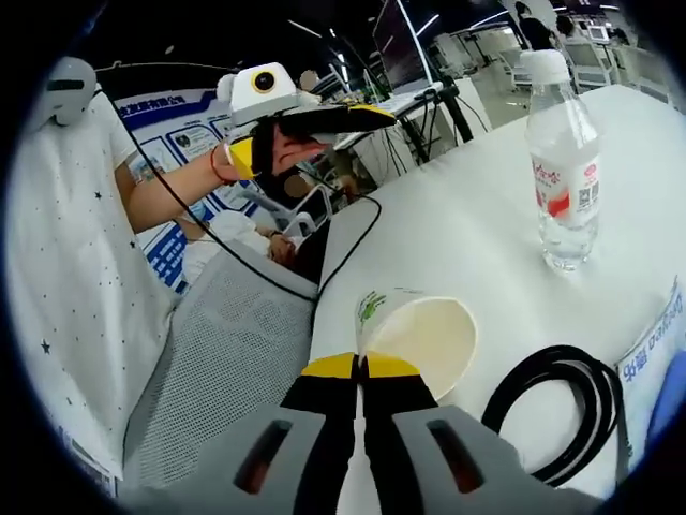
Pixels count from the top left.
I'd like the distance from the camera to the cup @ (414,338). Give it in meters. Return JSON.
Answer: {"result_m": 0.106}
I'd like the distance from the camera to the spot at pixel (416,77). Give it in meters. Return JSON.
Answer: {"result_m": 0.377}
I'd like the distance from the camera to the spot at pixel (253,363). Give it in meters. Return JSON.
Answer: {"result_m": 0.225}
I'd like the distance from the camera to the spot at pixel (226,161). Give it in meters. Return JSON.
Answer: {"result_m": 0.245}
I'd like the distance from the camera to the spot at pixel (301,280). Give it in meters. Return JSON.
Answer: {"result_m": 0.360}
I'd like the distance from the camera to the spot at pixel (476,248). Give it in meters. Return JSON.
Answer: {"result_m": 0.233}
